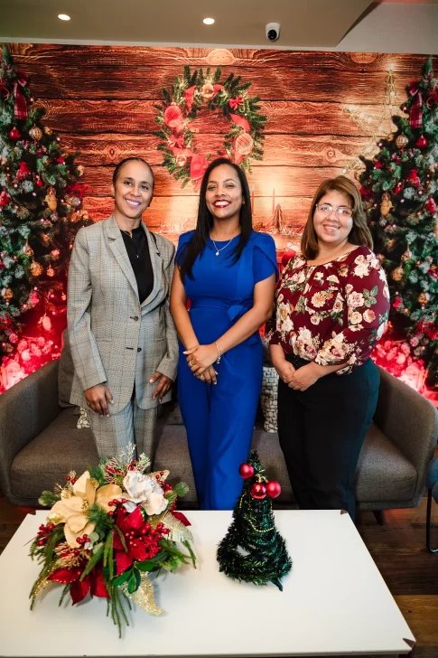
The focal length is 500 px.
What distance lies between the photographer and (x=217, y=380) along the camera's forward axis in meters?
2.06

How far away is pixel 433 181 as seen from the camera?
320 cm

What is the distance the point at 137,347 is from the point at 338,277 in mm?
842

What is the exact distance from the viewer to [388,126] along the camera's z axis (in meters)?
3.15

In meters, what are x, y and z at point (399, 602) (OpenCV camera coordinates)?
(0.71, 1.07, 1.94)

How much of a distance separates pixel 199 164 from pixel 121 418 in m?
1.79

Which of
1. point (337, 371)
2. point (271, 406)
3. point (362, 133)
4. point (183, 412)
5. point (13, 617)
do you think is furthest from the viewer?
point (362, 133)

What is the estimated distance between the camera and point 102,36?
291cm

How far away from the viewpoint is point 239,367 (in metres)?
2.05

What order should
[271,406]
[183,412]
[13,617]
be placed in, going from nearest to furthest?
[13,617], [183,412], [271,406]

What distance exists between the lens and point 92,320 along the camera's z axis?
6.68 feet

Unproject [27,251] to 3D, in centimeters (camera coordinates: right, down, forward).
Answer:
(-123, -50, 318)

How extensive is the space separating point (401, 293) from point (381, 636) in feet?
8.23

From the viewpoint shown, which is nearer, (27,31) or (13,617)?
(13,617)

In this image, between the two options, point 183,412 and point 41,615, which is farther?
point 183,412

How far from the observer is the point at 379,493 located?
229cm

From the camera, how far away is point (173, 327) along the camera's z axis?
2.16 meters

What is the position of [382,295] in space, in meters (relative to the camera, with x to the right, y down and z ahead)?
(0.56, -0.12, 1.70)

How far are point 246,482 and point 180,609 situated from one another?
0.36 meters

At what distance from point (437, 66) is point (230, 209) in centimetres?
210

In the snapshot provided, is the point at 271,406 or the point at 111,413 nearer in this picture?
the point at 111,413

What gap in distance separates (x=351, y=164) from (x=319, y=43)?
737mm

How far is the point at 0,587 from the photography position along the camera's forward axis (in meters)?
1.34
